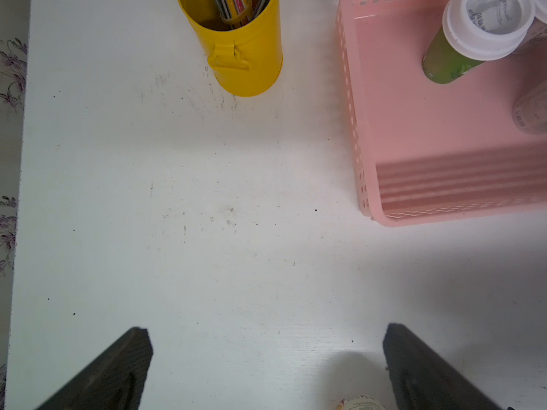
Sideways and up-down adjustment to point the claw at the yellow pencil cup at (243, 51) (cm)? Leave out the unit. Use signs: + is right and up.
-2.2, 9.5
What advance is still needed to bring the fingertips level with the yellow pencil cup (cm)? Leave out the unit.
20.0
How far are the pincers' tips from the basket at (446, 161) (cm)? Leave out the unit.
30.1
